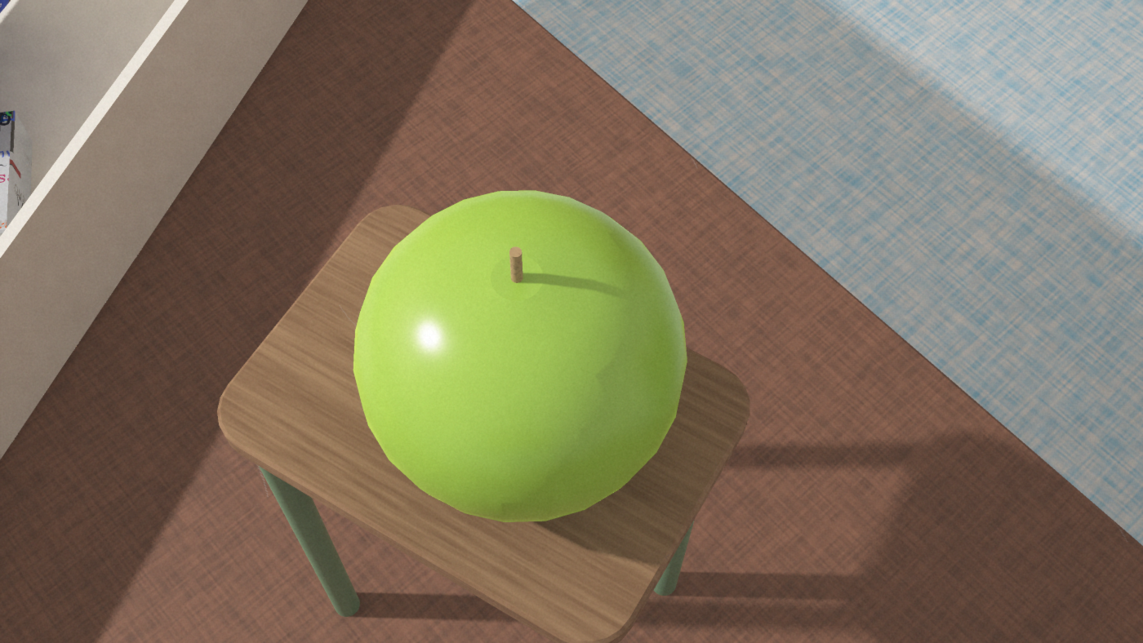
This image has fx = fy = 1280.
Operator: How far away from the viewer does the spot at pixel (696, 476) sit, in inches? No need to be exact. Tell me briefly.
Robot: Roughly 13 inches.
Operator: Which object has the greater depth, the spot at pixel (505, 500) or the spot at pixel (980, 629)? Tell me briefly.
Robot: The spot at pixel (980, 629) is the more distant one.
Operator: What distance is the spot at pixel (180, 64) from the camera at, in inches? No need to be exact. Tell me briefly.
Robot: The spot at pixel (180, 64) sits about 21 inches away.
Operator: Let me check the distance from the spot at pixel (505, 500) to the spot at pixel (980, 629). (in inches) No need to be exact. Tell me briefly.
Robot: Roughly 11 inches in a straight line.
Operator: The spot at pixel (696, 476) is how far from the spot at pixel (180, 64), in inches? No need to be exact. Tell me briefly.
Robot: It's about 12 inches.
